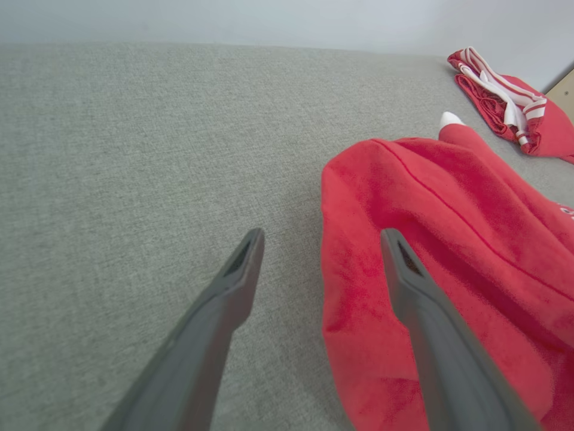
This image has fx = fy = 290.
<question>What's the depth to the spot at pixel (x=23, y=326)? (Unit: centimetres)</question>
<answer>11.0 centimetres</answer>
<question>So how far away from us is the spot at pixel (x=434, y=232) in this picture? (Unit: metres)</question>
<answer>0.108 metres</answer>
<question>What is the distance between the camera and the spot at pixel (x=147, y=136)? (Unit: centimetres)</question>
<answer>17.0 centimetres</answer>
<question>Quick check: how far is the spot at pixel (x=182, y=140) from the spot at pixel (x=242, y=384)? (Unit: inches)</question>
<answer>5.1 inches</answer>
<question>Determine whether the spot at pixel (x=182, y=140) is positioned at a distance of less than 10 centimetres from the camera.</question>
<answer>No</answer>
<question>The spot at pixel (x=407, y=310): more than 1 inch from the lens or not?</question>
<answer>Yes</answer>
